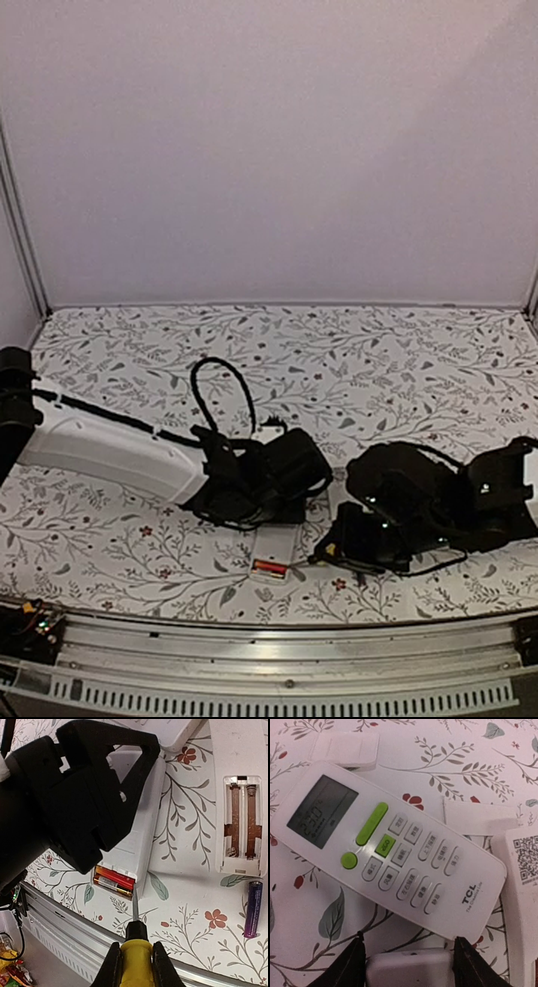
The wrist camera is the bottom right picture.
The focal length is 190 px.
- In the hand cam, gripper up or down to aim squarely at the QR label @ <531, 858>? Answer in JSON.
- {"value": "up"}
- Exercise: find the lateral displacement from the fingertips to the TCL remote @ <388, 853>. [m] Answer in JSON. Positive means left.
- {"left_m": 0.011}
- Say whether the arm needs to shift left or right to align with the QR label @ <531, 858>. Answer in JSON.
- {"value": "right"}
